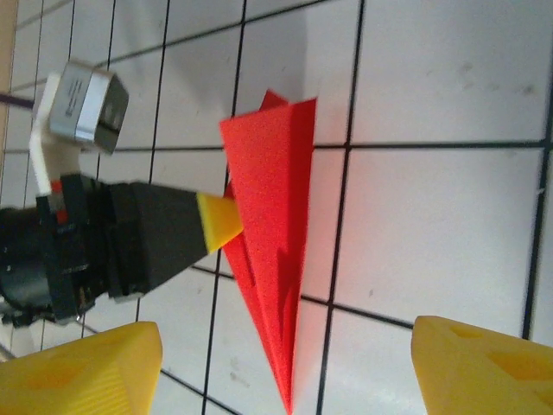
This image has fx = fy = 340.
Which gripper-frame move puts the fingers right at the red paper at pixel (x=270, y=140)? Reply in plain English.
=> 0.6 centimetres left, 2.3 centimetres up and 11.8 centimetres forward to reach the red paper.
